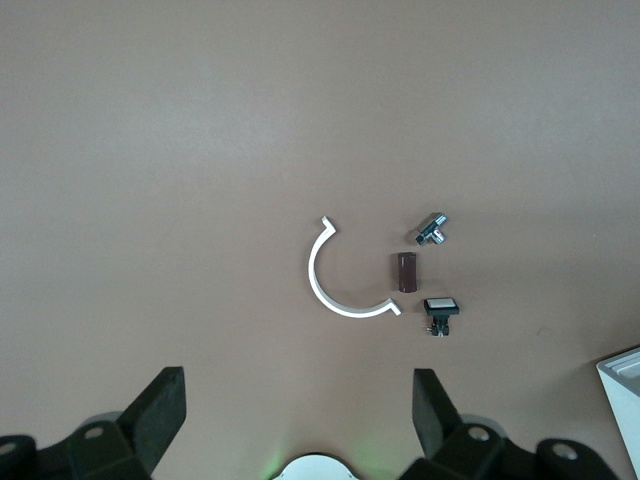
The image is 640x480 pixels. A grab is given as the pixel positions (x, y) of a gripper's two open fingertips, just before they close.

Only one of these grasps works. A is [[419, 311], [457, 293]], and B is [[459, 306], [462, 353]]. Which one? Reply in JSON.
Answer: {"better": "A", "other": "finger_hits_object"}

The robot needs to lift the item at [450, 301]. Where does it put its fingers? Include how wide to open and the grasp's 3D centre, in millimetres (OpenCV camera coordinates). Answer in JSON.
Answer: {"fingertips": [[417, 316], [464, 309]], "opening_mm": 79, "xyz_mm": [196, 114, 643]}

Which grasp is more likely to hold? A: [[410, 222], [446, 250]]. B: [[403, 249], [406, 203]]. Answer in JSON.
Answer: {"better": "A", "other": "misses"}

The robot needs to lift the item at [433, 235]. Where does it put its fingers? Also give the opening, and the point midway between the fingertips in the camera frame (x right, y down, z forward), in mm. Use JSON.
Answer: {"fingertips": [[420, 219], [446, 242]], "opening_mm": 57, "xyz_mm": [177, -21, 621]}

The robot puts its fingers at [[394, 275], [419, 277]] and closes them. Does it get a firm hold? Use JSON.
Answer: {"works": true}

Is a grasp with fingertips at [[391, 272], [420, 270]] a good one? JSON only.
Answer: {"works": true}

